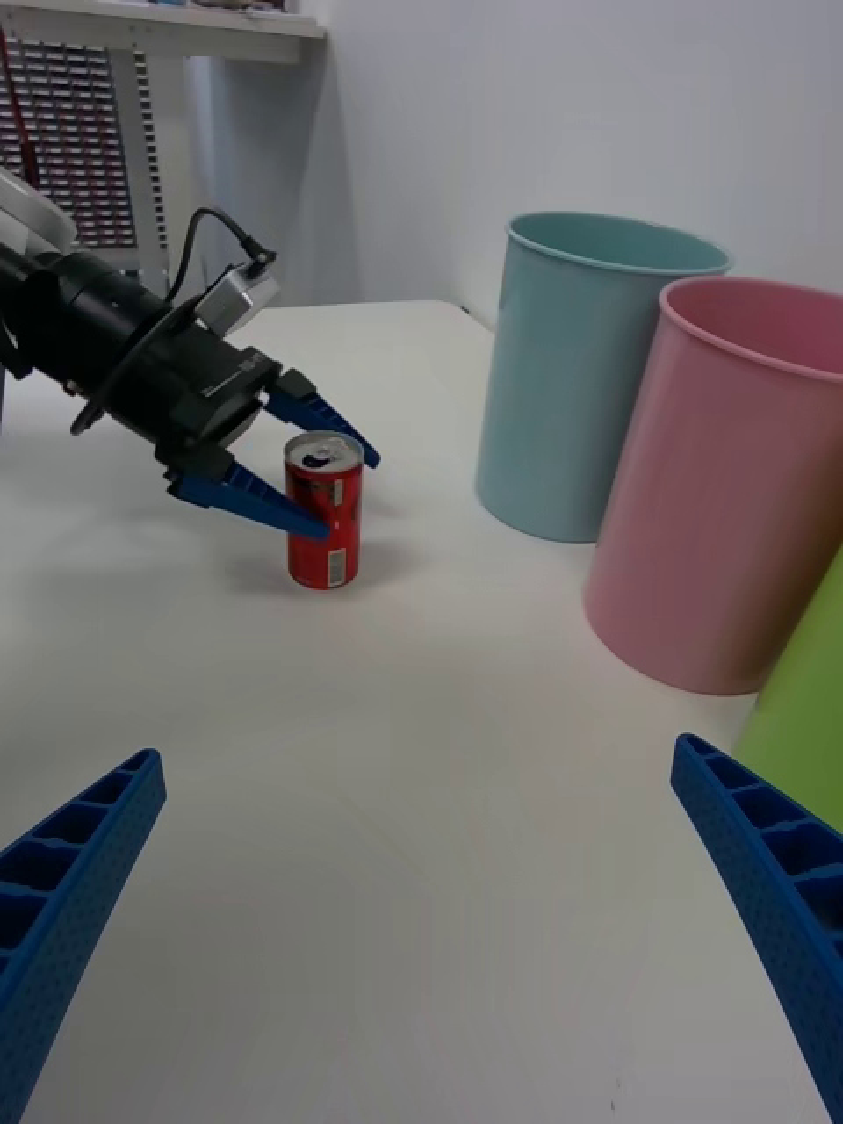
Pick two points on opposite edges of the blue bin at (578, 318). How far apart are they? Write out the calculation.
Actual size ~ 24.2 cm
Edges: (490, 509), (632, 221)
Size in the image = sqrt((632 - 490)**2 + (509 - 221)**2) = 321 px
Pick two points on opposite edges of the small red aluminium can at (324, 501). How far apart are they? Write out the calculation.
Actual size ~ 10.5 cm
Edges: (324, 432), (324, 589)
Size in the image = 589 - 432 = 157 px
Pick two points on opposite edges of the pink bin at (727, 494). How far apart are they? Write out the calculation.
Actual size ~ 25.4 cm
Edges: (683, 688), (785, 284)
Size in the image = sqrt((785 - 683)**2 + (688 - 284)**2) = 417 px
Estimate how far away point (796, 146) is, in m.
0.491
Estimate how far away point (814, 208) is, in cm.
48.7
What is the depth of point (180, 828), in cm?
33.1
